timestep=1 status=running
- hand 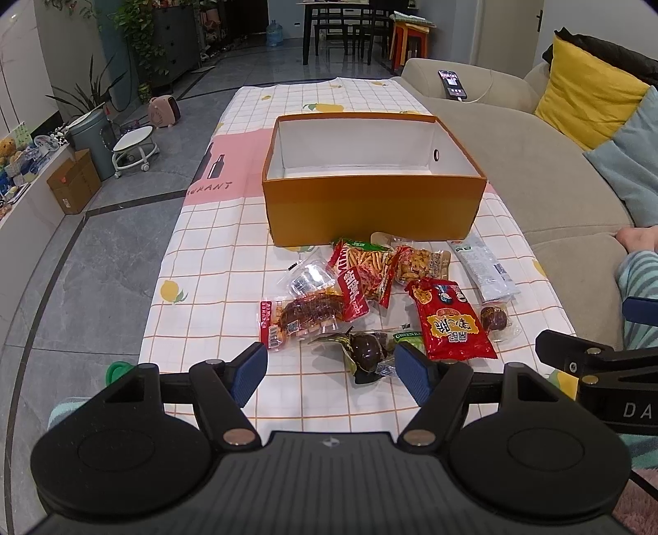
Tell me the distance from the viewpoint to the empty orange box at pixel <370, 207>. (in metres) 0.38 meters.
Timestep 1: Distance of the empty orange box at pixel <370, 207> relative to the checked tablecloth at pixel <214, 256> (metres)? 0.23 meters.
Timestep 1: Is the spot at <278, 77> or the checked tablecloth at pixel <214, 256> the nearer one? The checked tablecloth at pixel <214, 256>.
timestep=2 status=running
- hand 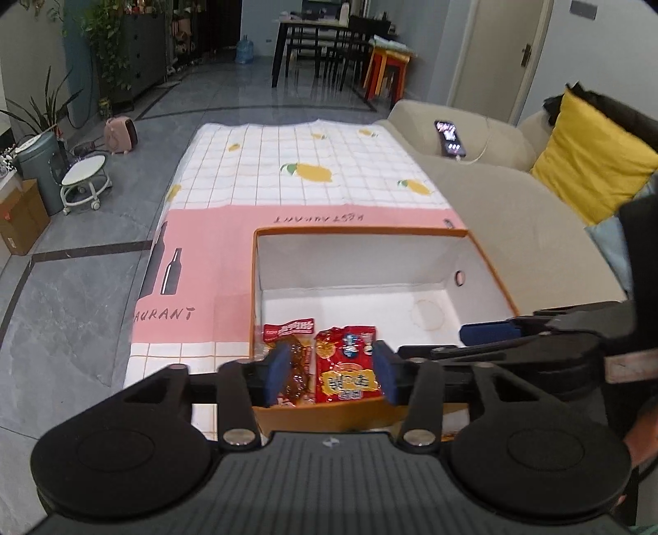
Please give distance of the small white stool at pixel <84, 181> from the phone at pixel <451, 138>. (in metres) 1.53 meters.
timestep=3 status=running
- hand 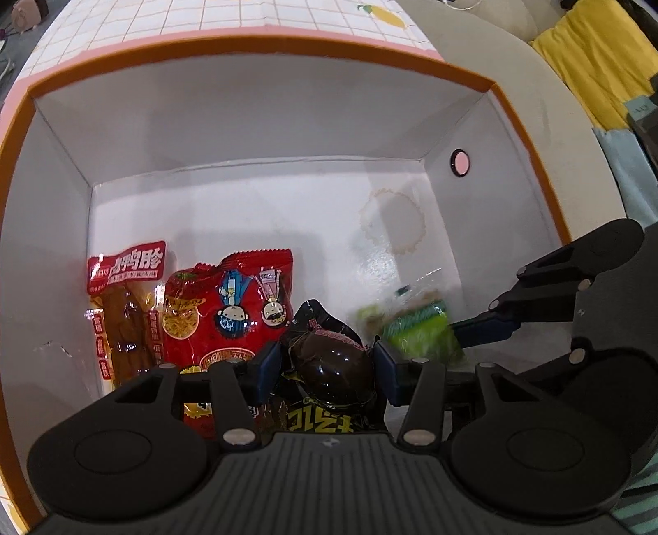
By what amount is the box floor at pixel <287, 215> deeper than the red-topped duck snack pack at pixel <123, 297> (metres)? 0.06 meters.
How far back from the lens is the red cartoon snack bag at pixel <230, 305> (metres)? 0.16 meters.
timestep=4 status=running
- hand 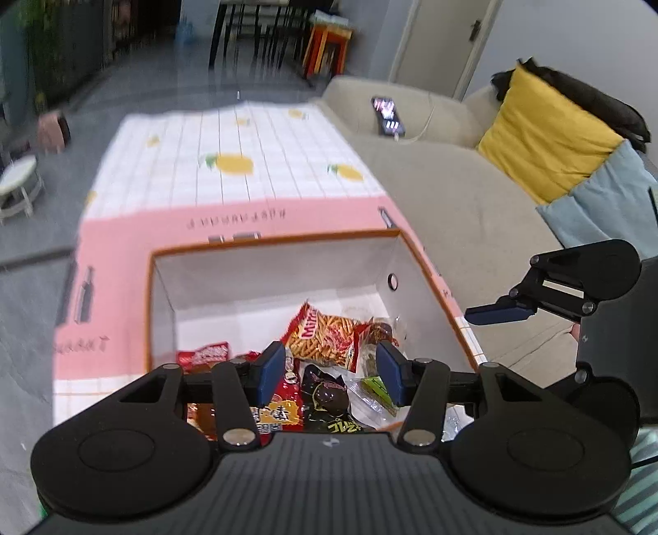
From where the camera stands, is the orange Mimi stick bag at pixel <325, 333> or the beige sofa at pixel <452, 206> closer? The orange Mimi stick bag.
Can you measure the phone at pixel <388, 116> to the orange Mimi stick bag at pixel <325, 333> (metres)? 0.77 meters.
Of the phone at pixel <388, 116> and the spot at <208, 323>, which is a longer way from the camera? The phone at pixel <388, 116>.
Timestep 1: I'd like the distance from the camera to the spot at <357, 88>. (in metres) 0.90 meters.
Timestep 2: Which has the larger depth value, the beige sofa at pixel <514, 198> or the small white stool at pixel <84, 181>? The small white stool.
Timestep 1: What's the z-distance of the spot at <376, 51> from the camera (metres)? 2.99 meters.
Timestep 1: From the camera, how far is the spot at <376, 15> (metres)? 2.44 meters.
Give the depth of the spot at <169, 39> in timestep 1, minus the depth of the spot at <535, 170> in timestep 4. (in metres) 1.27 meters.
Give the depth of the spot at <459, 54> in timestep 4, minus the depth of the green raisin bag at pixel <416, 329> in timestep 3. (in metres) 1.86 meters.
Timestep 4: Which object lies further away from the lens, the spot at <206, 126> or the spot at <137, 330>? The spot at <206, 126>.
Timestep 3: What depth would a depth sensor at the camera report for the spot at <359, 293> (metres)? 0.22 meters.
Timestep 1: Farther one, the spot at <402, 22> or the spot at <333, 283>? The spot at <402, 22>.
